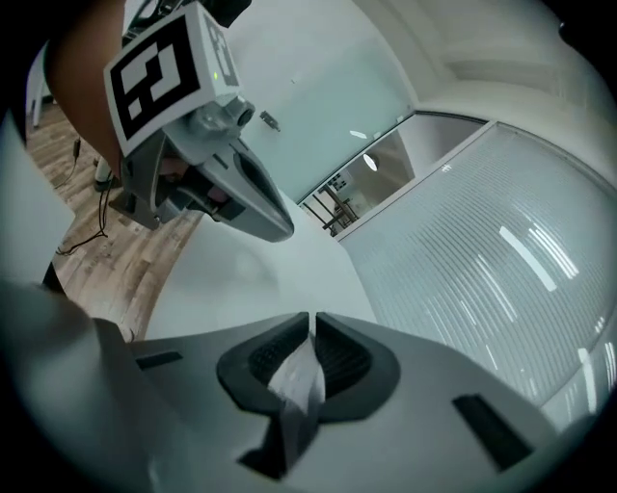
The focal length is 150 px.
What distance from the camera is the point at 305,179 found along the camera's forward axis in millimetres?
1544

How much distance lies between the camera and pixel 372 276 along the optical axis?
2.102 ft

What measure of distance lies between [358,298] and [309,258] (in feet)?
0.899

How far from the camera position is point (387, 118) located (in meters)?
1.214

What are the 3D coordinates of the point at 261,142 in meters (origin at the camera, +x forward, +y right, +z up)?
(1.210, -0.474, 0.963)

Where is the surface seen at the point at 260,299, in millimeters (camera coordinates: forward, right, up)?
(188, -69, -80)

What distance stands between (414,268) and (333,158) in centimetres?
138.2

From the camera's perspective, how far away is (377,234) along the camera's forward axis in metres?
0.740

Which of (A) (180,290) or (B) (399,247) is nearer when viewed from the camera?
(A) (180,290)

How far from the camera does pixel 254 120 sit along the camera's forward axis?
105.6 centimetres

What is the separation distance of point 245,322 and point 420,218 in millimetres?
804

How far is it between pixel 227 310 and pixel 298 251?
0.229 metres

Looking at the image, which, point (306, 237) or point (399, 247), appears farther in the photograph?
point (399, 247)

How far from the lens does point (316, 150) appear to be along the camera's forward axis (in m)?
1.364

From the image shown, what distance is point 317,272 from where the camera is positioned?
374 millimetres

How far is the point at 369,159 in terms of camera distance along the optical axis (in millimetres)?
3128

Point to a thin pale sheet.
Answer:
(298, 373)

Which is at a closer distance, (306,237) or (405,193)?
(306,237)
